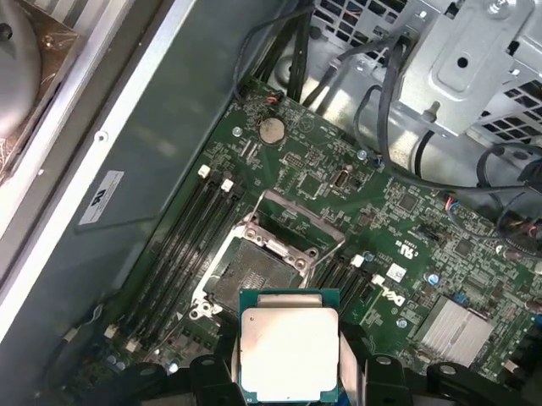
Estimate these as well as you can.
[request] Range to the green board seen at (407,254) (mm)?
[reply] From the viewpoint of this photo, the green board seen at (407,254) is 275 mm away.
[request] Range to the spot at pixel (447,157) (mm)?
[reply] From the viewpoint of this photo, the spot at pixel (447,157) is 284 mm away.
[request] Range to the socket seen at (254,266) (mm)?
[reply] From the viewpoint of this photo, the socket seen at (254,266) is 275 mm away.
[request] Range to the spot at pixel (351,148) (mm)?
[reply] From the viewpoint of this photo, the spot at pixel (351,148) is 272 mm away.
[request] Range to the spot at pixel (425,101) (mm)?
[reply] From the viewpoint of this photo, the spot at pixel (425,101) is 187 mm away.
